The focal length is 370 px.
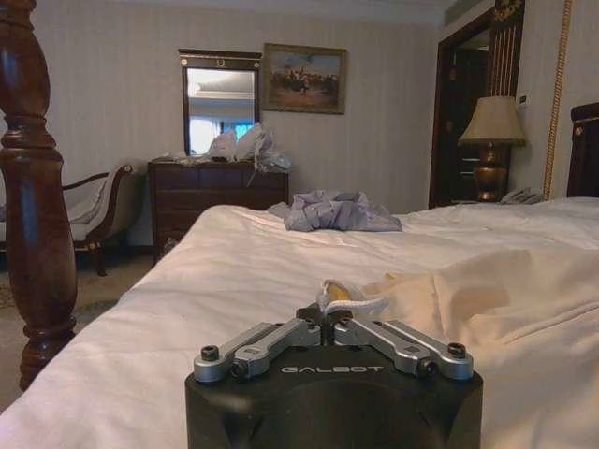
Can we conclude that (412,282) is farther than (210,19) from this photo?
No

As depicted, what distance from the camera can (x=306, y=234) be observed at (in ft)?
3.49

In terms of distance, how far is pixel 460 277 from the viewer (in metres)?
0.38

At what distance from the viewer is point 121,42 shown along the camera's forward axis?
3.13 metres

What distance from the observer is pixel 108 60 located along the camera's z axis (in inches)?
123.39

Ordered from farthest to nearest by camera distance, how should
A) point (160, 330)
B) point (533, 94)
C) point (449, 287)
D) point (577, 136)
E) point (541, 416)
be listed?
1. point (533, 94)
2. point (577, 136)
3. point (160, 330)
4. point (449, 287)
5. point (541, 416)

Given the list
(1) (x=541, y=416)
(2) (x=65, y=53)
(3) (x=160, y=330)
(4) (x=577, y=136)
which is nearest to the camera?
(1) (x=541, y=416)

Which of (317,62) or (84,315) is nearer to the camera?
(84,315)

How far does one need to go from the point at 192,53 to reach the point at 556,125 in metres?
2.83

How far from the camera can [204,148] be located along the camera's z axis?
333.4cm

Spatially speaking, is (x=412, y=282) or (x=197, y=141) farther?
(x=197, y=141)

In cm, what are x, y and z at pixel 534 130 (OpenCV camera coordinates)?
(152.5, -64.5, 240.1)

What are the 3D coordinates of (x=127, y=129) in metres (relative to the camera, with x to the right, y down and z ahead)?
(-1.539, -0.879, 3.241)

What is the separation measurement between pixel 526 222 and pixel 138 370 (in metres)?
1.21

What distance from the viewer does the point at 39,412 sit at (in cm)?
26.0

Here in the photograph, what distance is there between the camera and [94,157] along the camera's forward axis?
3.23m

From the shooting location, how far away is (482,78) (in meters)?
3.35

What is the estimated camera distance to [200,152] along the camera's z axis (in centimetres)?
333.1

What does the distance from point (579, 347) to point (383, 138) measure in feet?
11.51

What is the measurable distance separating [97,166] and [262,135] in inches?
59.70

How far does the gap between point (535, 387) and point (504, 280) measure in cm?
13.2

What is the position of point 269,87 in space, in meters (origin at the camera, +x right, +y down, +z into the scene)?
(-0.301, -1.297, 3.373)

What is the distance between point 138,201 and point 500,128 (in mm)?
2802
